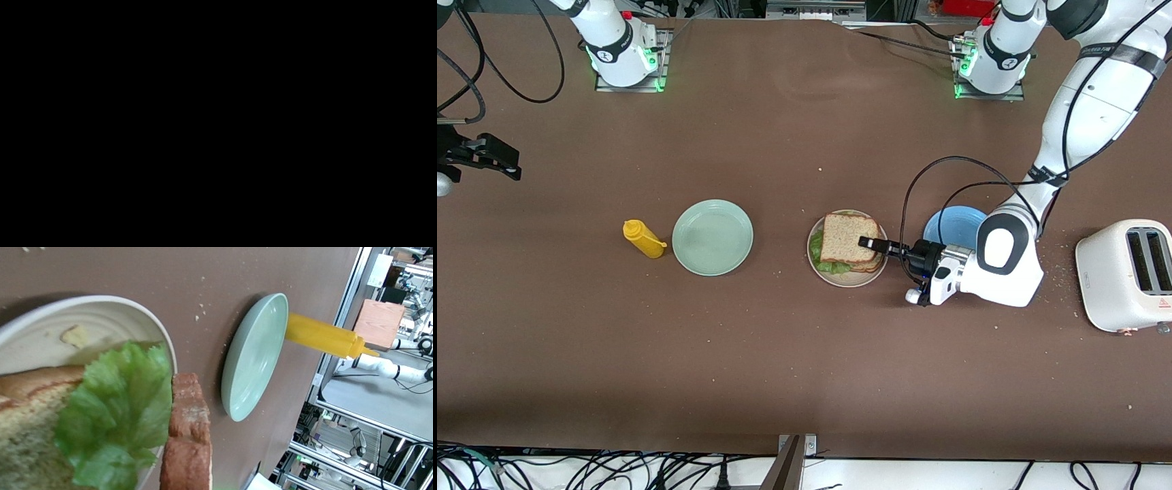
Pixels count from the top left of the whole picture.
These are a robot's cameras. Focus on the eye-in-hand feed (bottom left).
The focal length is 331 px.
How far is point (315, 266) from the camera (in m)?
0.708
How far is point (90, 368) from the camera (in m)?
0.195
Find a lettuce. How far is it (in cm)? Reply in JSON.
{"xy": [114, 432], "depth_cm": 20.3}
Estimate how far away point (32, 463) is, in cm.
17.8
